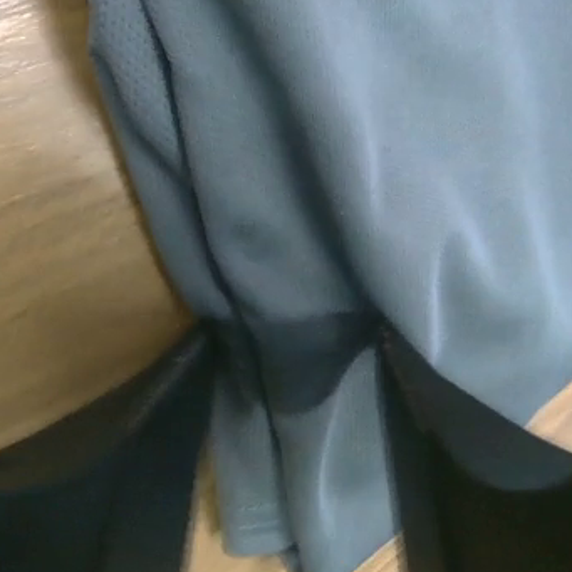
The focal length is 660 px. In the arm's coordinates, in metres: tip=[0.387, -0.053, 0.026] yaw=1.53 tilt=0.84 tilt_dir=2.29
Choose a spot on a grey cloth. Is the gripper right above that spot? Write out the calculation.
Grey cloth: pixel (416, 81)
Where the gripper would land: (291, 338)
Offset right in the picture ≈ 0.037 m
Offset up in the picture ≈ 0.055 m
Picture right, in the arm's axes = (cos(yaw), sin(yaw)) = (cos(1.53), sin(1.53)) = (0.041, 0.999)
Picture up, in the arm's axes = (-sin(yaw), cos(yaw)) = (-0.999, 0.041)
Move = offset right × picture right + offset up × picture up = 0.037 × (0.041, 0.999) + 0.055 × (-0.999, 0.041) = (-0.053, 0.039) m
Target = tip + move = (0.387, -0.053) + (-0.053, 0.039) = (0.334, -0.014) m
Distance to move = √((-0.053)² + 0.039²) = 0.066 m
Lined up (within 0.02 m)? 0.066 ≥ 0.02, so no
